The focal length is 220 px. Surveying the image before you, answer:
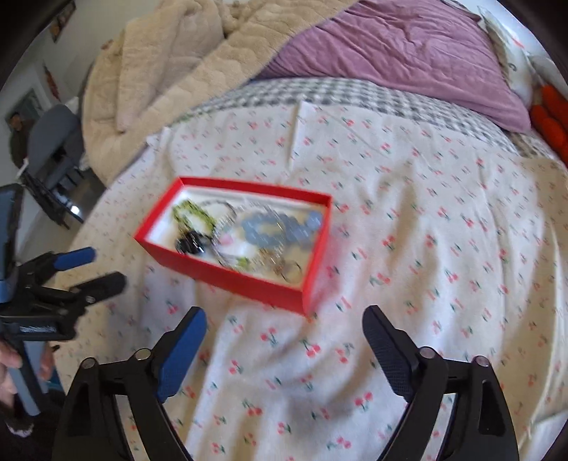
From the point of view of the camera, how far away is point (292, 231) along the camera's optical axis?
0.559 feet

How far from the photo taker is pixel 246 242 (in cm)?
19.3

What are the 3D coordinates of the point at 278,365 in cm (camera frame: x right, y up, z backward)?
(-0.6, -9.6, -16.3)

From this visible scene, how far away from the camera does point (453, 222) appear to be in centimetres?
18.8

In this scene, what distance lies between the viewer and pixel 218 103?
1.276ft

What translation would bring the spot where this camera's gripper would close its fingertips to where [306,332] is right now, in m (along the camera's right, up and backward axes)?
(0.017, -0.033, -0.045)

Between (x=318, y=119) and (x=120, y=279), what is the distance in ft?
1.049

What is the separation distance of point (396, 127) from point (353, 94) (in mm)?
119

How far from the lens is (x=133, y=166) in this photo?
15.49 inches

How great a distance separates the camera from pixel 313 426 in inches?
5.05

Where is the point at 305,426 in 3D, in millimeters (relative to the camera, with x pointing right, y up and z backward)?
(16, -139, -129)

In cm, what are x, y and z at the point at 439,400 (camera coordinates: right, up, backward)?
(4.5, -4.4, -4.0)

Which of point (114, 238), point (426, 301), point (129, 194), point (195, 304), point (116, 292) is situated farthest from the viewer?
point (129, 194)

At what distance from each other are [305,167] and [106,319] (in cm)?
33.8

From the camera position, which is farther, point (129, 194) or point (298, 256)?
point (129, 194)

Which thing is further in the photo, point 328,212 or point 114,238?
point 114,238

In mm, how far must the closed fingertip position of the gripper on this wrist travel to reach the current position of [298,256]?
55

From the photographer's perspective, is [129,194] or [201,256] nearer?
[201,256]

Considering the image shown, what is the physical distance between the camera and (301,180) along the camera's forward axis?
0.257m

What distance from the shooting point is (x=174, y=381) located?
0.068m

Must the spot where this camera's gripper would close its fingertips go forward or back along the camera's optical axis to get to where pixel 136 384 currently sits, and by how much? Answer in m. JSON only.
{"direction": "back", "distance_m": 0.079}

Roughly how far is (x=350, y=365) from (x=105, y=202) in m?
0.552

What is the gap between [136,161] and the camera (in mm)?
402

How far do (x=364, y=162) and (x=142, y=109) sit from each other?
0.655 metres

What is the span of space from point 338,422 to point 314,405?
25 mm

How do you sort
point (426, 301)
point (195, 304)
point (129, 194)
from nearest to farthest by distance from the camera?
point (426, 301)
point (195, 304)
point (129, 194)

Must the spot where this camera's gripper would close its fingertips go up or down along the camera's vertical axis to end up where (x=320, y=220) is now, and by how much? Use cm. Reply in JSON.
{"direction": "up", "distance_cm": 5.8}
